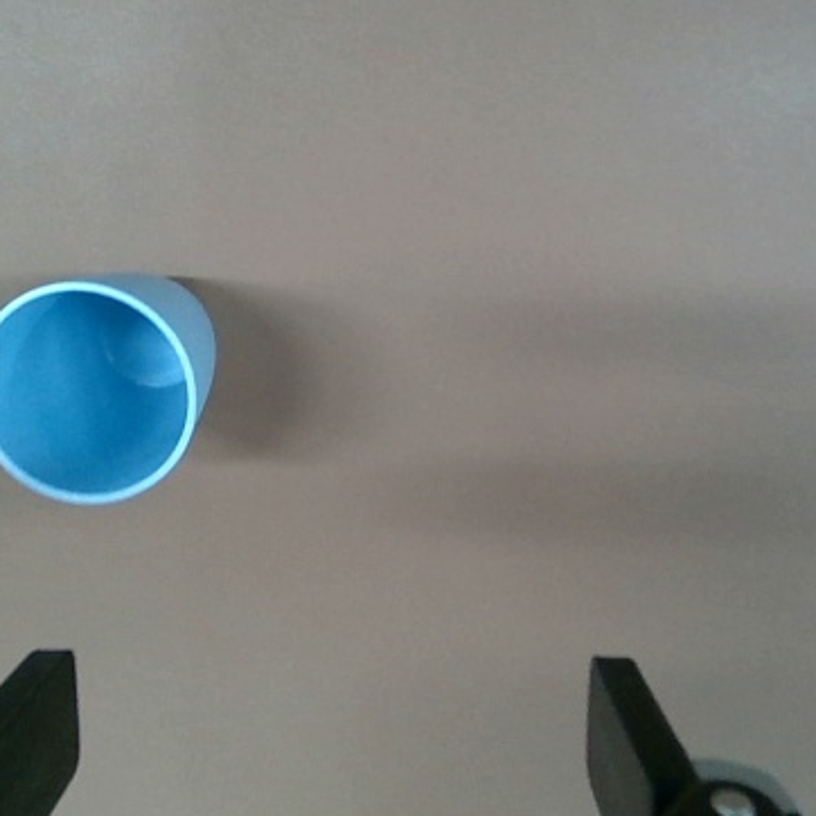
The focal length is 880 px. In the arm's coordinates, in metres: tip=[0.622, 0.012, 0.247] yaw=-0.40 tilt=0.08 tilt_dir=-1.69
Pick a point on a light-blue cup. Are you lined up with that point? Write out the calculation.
Light-blue cup: at (89, 382)
Spot straight below the gripper: (357, 380)
Gap right in the image ≈ -0.118 m
Gap up in the image ≈ 0.007 m
Image right, in the arm's axes = (cos(yaw), sin(yaw)) = (cos(-0.40), sin(-0.40)) = (0.921, -0.389)
Image up, in the arm's axes = (-sin(yaw), cos(yaw)) = (0.389, 0.921)
Move = gap right × image right + gap up × image up = -0.118 × (0.921, -0.389) + 0.007 × (0.389, 0.921) = (-0.106, 0.052) m
Target = tip + move = (0.622, 0.012) + (-0.106, 0.052) = (0.516, 0.064) m
Distance to move = √((-0.106)² + 0.052²) = 0.118 m
Lined up (within 0.02 m)? 0.118 ≥ 0.02, so no
